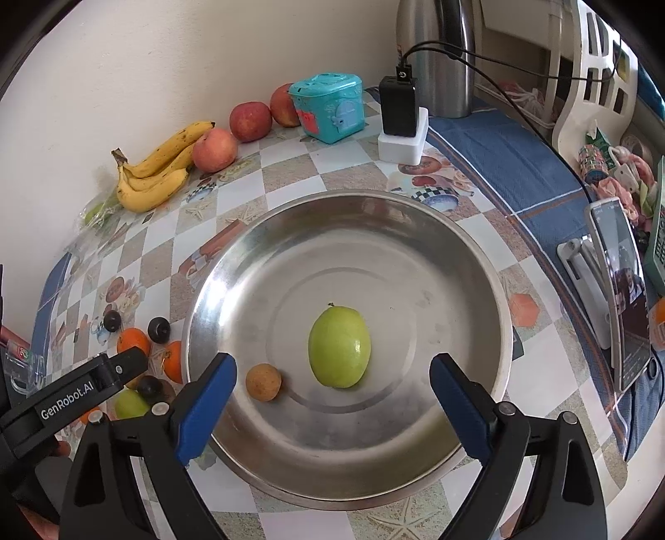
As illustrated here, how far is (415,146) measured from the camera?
0.772 ft

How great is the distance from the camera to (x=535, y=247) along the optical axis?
0.179m

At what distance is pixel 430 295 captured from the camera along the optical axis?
18.1 centimetres

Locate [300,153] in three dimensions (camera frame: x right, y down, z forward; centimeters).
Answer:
(-4.1, -17.6, 30.6)

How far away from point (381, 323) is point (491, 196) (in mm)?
179

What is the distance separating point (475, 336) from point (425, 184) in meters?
0.163

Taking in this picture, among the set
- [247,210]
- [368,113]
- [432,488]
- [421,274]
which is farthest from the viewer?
[368,113]

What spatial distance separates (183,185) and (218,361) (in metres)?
0.372

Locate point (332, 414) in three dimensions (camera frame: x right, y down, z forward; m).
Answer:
(0.001, 0.087, 0.157)

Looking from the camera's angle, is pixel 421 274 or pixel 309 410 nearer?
pixel 309 410

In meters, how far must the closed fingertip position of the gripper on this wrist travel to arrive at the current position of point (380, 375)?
0.053

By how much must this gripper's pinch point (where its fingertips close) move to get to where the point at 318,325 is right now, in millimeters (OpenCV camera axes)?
(-9, -12, 27)

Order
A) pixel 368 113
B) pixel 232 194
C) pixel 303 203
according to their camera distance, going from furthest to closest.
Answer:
1. pixel 368 113
2. pixel 232 194
3. pixel 303 203

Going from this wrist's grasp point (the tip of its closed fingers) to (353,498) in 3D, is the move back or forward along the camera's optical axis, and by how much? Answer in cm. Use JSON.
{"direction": "back", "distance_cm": 2.7}

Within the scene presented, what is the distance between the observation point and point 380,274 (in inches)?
7.86

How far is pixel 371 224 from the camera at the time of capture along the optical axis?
0.691 feet

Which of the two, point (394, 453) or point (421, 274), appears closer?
point (394, 453)

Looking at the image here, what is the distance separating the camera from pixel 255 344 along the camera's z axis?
0.630 ft

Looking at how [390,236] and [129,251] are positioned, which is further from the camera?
[129,251]

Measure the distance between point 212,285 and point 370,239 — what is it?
5.44 inches

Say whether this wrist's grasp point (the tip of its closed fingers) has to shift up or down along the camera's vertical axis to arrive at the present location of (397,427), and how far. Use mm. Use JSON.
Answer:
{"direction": "down", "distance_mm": 56}

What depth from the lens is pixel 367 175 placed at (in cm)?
25.9

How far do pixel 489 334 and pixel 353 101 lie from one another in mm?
302

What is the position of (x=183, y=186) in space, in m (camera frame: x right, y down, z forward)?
(-0.242, -0.163, 0.345)

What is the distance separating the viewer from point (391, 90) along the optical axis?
0.193 m

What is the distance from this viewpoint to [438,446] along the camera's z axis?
117mm

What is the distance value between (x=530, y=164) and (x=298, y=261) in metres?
0.320
